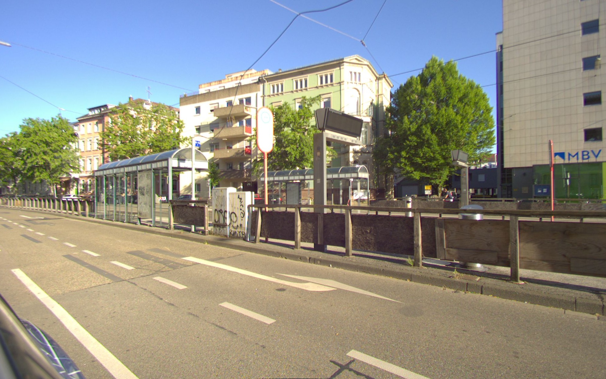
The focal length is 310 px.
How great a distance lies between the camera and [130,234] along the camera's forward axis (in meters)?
11.3

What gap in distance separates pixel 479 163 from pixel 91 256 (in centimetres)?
3587

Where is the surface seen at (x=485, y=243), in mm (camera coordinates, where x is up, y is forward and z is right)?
(-829, 4876, 2906)

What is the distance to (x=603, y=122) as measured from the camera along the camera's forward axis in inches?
1131

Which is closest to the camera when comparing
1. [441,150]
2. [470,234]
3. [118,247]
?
[470,234]

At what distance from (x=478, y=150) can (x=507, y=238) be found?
108 ft

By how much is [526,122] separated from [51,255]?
39.5 meters

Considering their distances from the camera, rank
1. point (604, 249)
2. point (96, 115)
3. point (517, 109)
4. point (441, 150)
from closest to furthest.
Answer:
point (604, 249), point (441, 150), point (517, 109), point (96, 115)

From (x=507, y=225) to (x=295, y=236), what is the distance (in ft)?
14.1

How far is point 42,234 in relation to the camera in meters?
11.9

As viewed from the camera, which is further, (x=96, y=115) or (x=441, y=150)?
(x=96, y=115)

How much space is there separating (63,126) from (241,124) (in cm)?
3626

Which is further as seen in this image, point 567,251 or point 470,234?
point 470,234

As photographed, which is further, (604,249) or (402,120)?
(402,120)

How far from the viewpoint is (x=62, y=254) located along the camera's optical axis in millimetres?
7769

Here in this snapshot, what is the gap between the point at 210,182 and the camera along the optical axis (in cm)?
3848

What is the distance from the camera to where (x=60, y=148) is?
2161 inches

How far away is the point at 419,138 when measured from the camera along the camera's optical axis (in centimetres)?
3514

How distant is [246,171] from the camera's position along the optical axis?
1604 inches

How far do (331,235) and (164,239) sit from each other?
6.06m

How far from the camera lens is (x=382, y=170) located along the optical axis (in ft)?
106

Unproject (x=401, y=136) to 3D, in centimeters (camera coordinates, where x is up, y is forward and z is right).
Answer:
(515, 3196, 1048)

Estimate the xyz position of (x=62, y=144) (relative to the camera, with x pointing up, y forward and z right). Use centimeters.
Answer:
(740, 5403, -4036)
